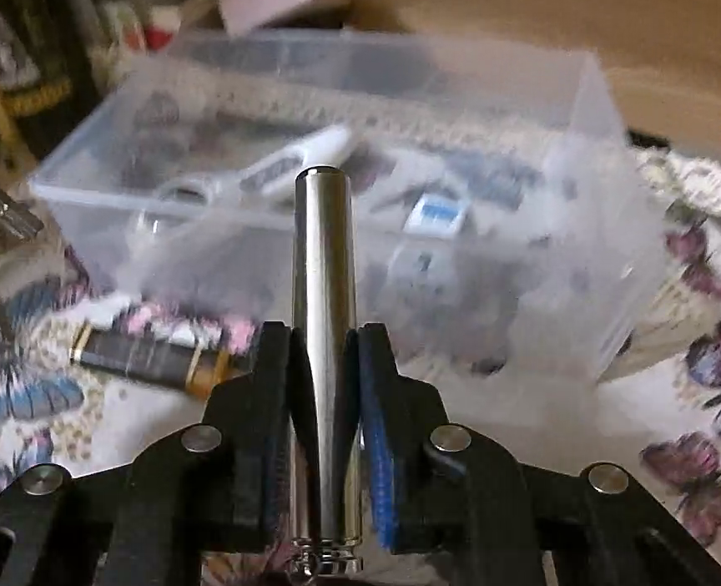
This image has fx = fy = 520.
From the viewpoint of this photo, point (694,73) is 29 cm away.
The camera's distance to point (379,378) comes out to 10 cm.
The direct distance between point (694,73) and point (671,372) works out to 23 cm.
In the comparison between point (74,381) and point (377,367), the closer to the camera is point (377,367).
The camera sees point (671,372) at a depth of 21 cm.
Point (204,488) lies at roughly 7 cm from the camera.
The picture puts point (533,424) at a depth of 20 cm.
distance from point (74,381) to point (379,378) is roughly 18 cm
